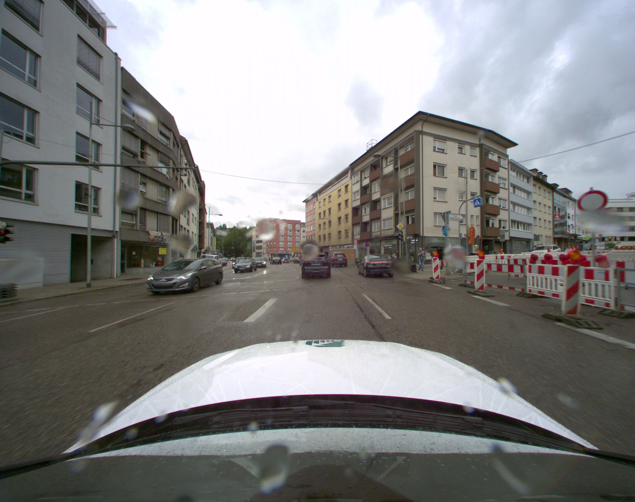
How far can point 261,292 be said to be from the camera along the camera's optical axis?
9810mm

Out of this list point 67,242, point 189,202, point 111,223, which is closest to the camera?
point 67,242

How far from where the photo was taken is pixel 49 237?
13.3 m

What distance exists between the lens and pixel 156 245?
22181mm

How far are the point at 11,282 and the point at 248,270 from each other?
47.5ft

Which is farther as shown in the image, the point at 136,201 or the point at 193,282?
the point at 136,201

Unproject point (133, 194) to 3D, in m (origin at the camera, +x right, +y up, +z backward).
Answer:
(-15.27, 4.43, -19.23)

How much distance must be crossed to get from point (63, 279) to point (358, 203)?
34.8 metres

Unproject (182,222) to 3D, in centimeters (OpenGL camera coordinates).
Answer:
(-1825, 346, -3114)

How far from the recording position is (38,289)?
38.8 feet

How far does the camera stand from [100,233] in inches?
645

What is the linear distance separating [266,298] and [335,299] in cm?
242

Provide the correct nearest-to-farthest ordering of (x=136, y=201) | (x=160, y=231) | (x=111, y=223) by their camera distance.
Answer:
(x=111, y=223), (x=136, y=201), (x=160, y=231)

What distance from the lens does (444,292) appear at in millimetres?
8464

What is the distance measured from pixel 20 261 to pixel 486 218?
42134 millimetres

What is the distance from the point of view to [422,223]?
26632 millimetres

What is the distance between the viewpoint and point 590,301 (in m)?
5.75

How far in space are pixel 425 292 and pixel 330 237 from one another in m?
43.9

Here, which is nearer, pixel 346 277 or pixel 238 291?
pixel 238 291

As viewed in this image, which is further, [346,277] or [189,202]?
[189,202]

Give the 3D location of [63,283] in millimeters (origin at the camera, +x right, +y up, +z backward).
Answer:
(-15216, -1981, -14002)

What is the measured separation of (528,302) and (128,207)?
24.8m

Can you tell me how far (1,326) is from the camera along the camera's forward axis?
5.59 m
